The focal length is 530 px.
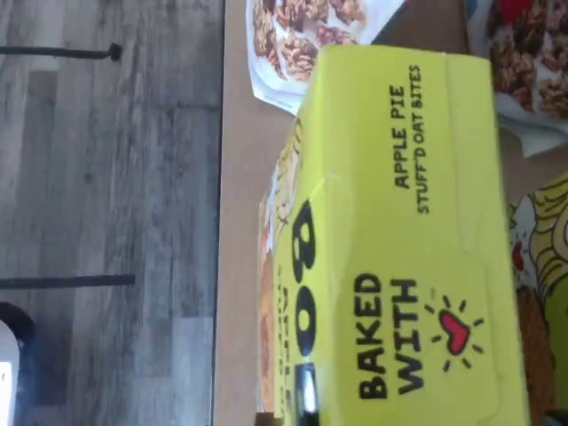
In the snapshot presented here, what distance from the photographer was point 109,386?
36.44 inches

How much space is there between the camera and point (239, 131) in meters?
0.299

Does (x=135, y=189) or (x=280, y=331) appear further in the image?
(x=135, y=189)

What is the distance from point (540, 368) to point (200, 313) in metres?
0.818

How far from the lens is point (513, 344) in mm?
132

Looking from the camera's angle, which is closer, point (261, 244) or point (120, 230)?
point (261, 244)

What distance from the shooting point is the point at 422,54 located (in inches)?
5.73

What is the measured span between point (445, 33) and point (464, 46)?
0.048 ft

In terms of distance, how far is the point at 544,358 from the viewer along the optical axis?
0.680ft

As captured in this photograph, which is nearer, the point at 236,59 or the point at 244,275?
the point at 244,275

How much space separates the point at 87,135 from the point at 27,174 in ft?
0.428

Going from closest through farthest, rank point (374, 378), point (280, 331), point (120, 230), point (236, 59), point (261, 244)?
1. point (374, 378)
2. point (280, 331)
3. point (261, 244)
4. point (236, 59)
5. point (120, 230)

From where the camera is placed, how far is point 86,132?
104.6 cm

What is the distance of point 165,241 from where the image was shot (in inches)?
39.54

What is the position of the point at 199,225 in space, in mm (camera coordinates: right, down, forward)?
(-176, 6, 1020)

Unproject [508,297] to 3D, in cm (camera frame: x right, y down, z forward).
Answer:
(5.4, 1.9, 13.5)

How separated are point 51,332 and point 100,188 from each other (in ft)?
0.898

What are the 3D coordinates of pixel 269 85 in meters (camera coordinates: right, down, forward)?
(-0.012, -0.073, 0.285)

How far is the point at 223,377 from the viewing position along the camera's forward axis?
0.263m

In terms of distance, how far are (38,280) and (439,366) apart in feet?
3.178

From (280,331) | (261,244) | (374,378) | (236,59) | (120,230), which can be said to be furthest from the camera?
(120,230)

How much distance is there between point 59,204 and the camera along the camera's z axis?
100.2 cm

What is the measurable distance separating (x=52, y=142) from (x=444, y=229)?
1.039 m
